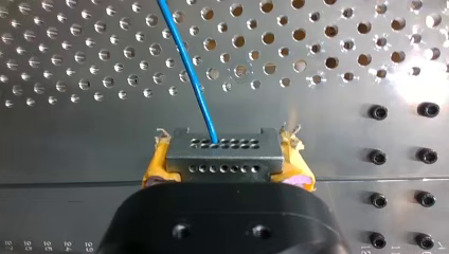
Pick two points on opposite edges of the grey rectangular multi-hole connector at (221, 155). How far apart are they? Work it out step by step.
Physical size ~ 4.3 cm
Endpoints: (167, 155), (282, 155)
Size in the image = 282 - 167 = 115 px
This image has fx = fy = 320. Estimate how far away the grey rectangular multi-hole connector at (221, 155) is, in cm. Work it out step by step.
Distance = focal length * physical size / size in the image = 320 * 4.3 / 115 = 12.0 cm
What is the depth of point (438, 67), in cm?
19.9
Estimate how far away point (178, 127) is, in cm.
23.6
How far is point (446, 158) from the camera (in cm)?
20.8
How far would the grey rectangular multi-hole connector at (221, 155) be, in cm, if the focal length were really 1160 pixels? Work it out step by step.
Distance = focal length * physical size / size in the image = 1160 * 4.3 / 115 = 43.4 cm
